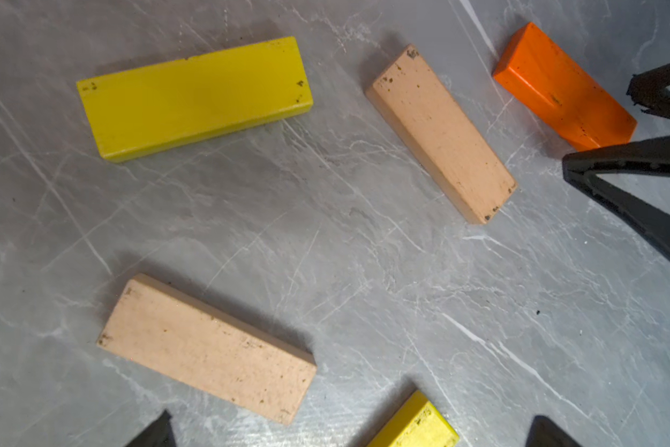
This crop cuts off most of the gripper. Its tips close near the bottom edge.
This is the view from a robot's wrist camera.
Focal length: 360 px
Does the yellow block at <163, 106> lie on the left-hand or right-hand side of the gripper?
Left.
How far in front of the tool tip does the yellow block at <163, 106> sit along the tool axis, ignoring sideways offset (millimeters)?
93 millimeters.
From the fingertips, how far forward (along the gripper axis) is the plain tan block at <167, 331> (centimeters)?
5.8 centimeters.
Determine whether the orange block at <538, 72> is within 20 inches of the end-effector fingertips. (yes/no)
Yes.
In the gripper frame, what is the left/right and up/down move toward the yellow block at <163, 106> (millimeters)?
Left: 78 millimeters; up: 65 millimeters.
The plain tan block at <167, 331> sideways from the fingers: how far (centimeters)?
Left: 8.0 centimeters.
